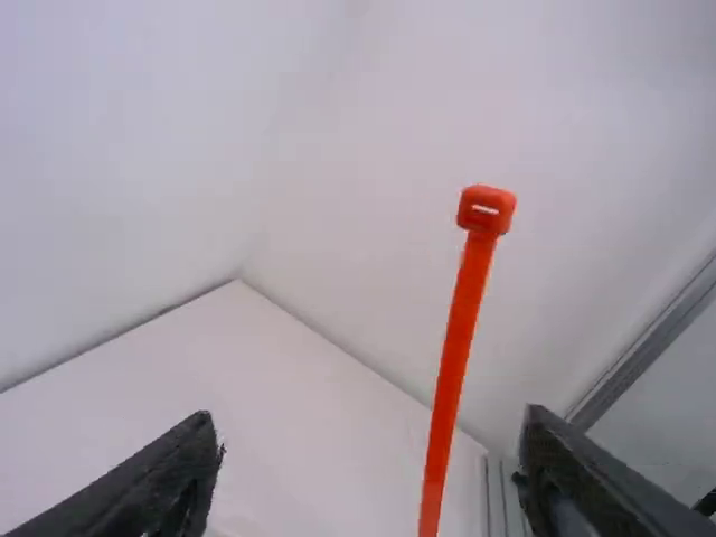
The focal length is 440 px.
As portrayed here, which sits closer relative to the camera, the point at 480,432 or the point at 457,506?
the point at 457,506

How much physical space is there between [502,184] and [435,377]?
44.0 cm

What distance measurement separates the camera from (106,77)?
42.7cm

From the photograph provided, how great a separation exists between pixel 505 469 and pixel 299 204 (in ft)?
2.31

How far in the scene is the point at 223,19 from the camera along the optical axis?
52.8 cm

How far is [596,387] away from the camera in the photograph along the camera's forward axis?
0.87 m

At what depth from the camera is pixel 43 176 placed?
1.383 feet

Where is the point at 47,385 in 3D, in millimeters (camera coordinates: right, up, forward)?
(-404, -142, 545)

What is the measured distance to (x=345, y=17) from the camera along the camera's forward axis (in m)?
0.80

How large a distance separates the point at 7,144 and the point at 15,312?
208mm

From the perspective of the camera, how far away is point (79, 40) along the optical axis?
0.38 metres

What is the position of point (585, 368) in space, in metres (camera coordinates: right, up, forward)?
(0.449, -0.197, 0.894)

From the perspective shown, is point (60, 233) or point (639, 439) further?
point (639, 439)

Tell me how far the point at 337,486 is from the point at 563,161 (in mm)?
698

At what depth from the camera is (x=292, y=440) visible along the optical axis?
69.0 cm

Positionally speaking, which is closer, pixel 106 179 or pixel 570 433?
pixel 570 433

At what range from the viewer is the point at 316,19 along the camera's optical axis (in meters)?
0.72
